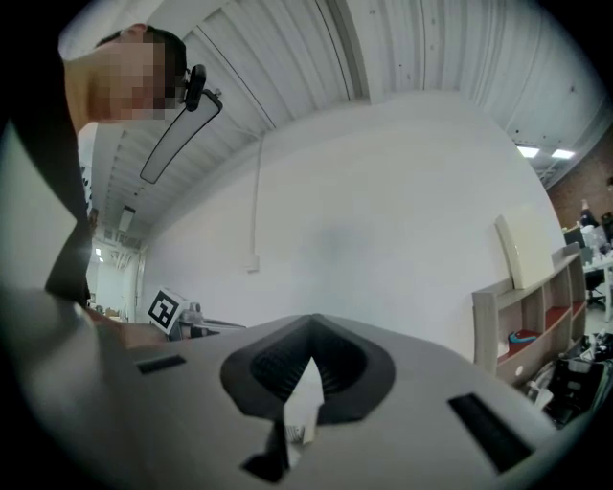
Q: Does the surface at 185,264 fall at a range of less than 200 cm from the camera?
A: Yes
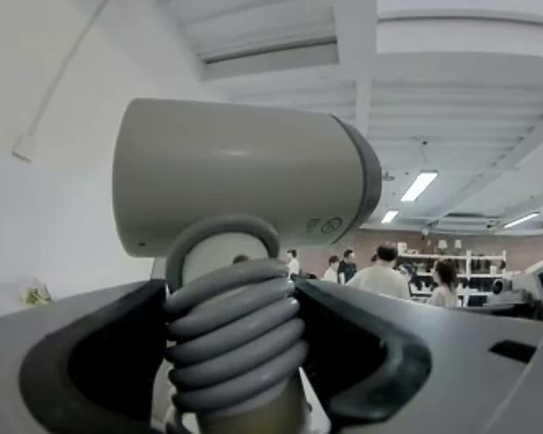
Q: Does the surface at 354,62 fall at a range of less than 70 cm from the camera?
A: No
